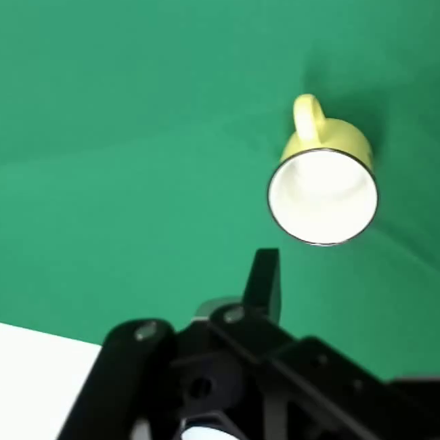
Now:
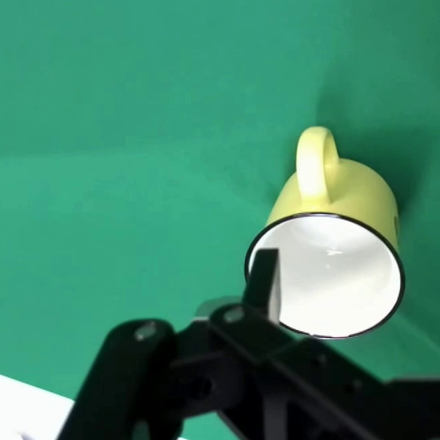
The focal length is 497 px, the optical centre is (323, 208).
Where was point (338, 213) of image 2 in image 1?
[329, 147]
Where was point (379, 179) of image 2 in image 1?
[356, 130]
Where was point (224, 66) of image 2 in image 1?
[234, 59]
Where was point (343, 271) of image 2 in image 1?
[337, 200]
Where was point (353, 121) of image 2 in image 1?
[332, 89]
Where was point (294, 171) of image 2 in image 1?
[293, 130]
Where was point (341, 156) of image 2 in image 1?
[326, 116]
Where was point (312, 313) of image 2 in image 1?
[318, 229]
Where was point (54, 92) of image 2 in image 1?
[110, 94]
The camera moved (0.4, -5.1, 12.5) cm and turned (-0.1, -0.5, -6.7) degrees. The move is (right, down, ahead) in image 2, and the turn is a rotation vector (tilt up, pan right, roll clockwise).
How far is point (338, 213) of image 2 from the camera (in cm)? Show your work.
In image 1: (329, 147)
Lens distortion: small
With the camera's turn undone = (329, 147) rotated by (0.1, 0.5, 6.7) degrees = (340, 147)
Parallax in y = 147 - 213 = -66 px
Pixels from centre = 147 - 208 = -61 px
Depth = (focal length * move down - pixels from centre * move ahead) / parallax = (497 * (-5.1) - (-61) * 12.5) / (-66) = (-2534.7 - (-762.5)) / (-66) = -1772.2 / (-66) = 26.9 cm
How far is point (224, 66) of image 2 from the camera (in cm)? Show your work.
In image 1: (234, 59)
Lens distortion: small
With the camera's turn undone = (234, 59) rotated by (0.1, 0.5, 6.7) degrees = (256, 49)
Parallax in x = 256 - 224 = 32 px
Pixels from centre = 256 - 323 = -67 px
Depth = (focal length * move right - pixels from centre * move ahead) / parallax = (497 * 0.4 - (-67) * 12.5) / 32 = (198.8 - (-837.5)) / 32 = 1036.3 / 32 = 32.4 cm
